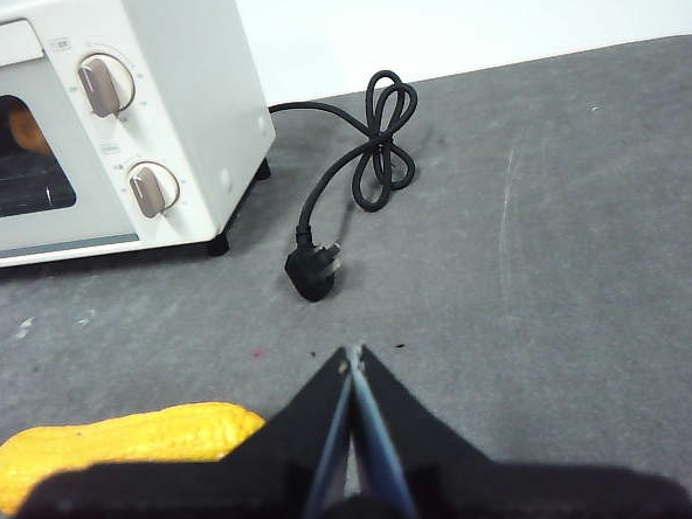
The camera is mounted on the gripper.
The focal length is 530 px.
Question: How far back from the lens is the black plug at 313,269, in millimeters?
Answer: Close to 347 mm.

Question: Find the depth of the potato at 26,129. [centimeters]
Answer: It's roughly 37 cm from the lens.

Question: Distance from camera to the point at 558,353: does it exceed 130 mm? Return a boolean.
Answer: true

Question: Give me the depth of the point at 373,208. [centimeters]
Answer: That's 45 cm.

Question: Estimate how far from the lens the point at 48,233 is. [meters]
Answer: Maybe 0.42 m.

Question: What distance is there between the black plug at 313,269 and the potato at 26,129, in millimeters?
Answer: Looks like 224 mm.

